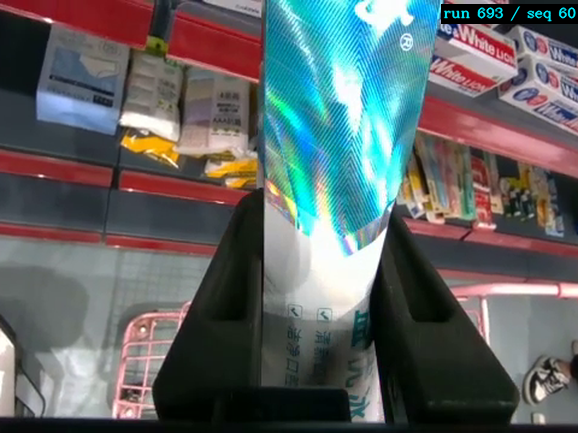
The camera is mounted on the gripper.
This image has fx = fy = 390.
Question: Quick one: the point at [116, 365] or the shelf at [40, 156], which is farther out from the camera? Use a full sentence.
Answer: Of the shelf at [40, 156] and the point at [116, 365], the one sitting further away is the point at [116, 365].

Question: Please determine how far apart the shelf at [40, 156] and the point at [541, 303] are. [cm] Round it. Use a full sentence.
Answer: The direct distance between the shelf at [40, 156] and the point at [541, 303] works out to 197 centimeters.

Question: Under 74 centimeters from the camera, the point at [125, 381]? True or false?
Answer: False.

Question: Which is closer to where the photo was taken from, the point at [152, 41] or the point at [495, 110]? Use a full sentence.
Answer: Measured from the camera, the closer of the point at [152, 41] and the point at [495, 110] is the point at [152, 41].

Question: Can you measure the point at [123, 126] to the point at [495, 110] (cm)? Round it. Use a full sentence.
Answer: The real-world distance between the point at [123, 126] and the point at [495, 110] is approximately 57 centimeters.

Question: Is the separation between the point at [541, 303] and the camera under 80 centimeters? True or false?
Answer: False.

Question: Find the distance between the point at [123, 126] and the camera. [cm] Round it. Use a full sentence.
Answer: The point at [123, 126] is at a depth of 67 centimeters.

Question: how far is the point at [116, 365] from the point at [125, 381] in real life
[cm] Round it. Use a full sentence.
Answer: The estimated distance from the point at [116, 365] to the point at [125, 381] is 6 centimeters.

